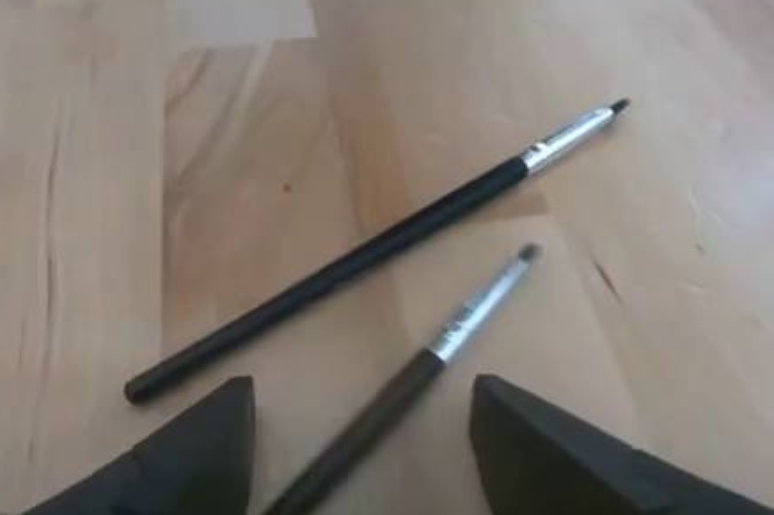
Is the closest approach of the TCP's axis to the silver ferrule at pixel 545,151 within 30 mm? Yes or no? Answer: no
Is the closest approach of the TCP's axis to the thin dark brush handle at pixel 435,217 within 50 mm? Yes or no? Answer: yes
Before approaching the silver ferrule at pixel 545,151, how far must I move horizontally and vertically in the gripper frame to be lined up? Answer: You'd move 46 mm right and 41 mm up.
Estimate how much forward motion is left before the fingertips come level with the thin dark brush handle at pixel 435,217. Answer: About 34 mm.
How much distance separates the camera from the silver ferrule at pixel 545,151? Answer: It's 142 mm away.
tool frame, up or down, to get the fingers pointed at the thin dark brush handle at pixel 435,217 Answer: Go up.
